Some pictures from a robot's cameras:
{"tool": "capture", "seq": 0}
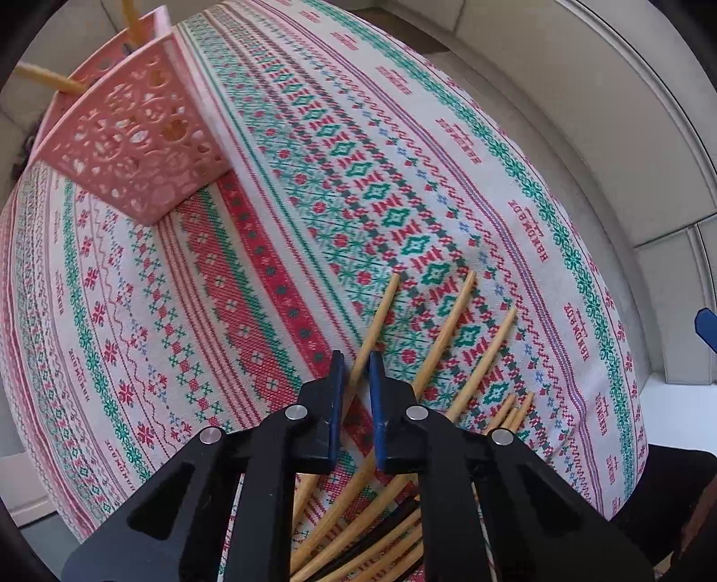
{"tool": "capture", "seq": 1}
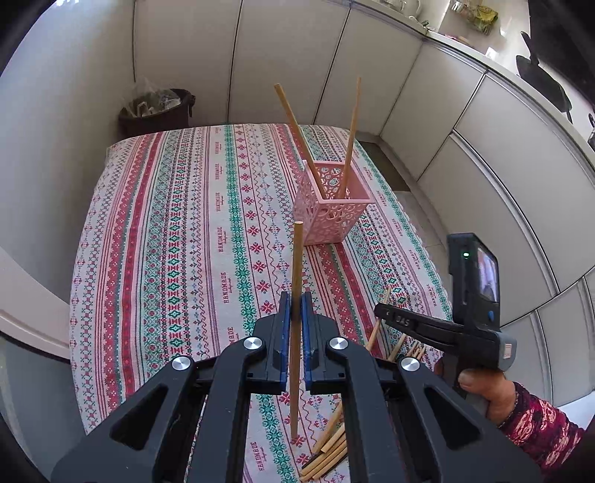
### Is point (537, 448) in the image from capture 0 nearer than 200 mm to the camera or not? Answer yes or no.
yes

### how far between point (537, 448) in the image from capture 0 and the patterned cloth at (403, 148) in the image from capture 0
185 mm

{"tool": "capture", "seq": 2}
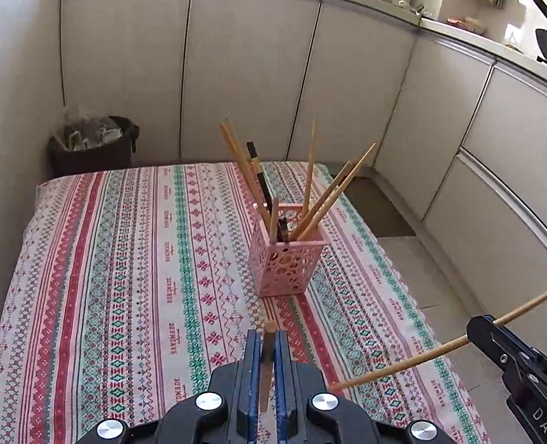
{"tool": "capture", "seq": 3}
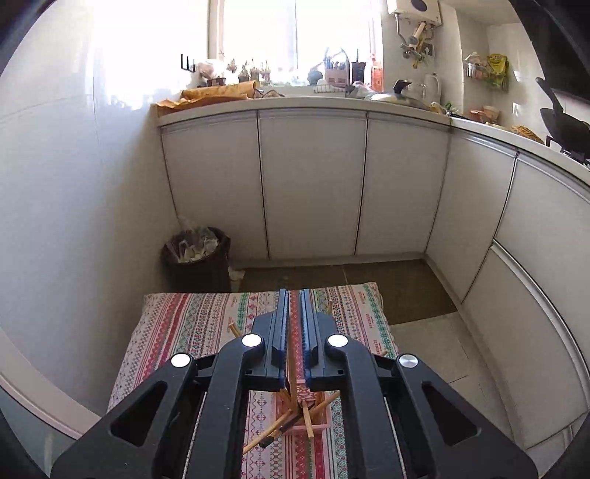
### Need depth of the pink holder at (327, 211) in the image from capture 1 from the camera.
270 mm

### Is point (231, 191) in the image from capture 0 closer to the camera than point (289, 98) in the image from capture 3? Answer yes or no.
yes

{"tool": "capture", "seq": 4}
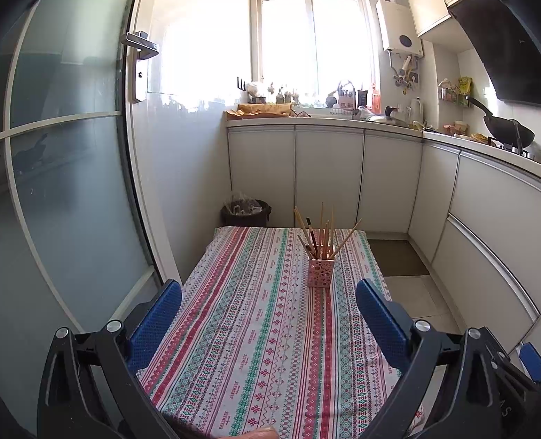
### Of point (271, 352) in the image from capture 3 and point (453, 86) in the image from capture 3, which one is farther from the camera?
point (453, 86) in the image from capture 3

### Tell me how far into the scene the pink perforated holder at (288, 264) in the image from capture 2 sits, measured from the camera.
375 mm

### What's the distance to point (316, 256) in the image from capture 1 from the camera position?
330 mm

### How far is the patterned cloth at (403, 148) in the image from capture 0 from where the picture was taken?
138 mm

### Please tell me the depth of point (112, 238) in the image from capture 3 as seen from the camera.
490 mm

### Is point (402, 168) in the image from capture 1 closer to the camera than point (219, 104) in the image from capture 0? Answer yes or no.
no

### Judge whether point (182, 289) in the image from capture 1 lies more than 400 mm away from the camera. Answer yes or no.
no

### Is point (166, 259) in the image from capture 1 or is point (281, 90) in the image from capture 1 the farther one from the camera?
point (166, 259) in the image from capture 1

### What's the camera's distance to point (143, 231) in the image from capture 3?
652 mm

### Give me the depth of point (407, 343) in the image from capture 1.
278 mm

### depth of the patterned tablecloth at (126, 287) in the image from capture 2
376 mm

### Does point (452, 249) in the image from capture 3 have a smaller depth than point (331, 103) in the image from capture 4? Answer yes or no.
yes

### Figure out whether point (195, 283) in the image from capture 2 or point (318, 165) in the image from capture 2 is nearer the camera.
point (195, 283) in the image from capture 2

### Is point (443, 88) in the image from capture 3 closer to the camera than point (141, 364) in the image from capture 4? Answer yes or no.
no

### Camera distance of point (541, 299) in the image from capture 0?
125 mm

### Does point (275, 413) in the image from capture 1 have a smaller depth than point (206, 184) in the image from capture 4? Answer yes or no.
yes

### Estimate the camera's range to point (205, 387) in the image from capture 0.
115 mm

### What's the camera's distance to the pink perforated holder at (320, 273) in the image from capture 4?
557 mm

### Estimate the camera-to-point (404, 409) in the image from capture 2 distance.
301 mm

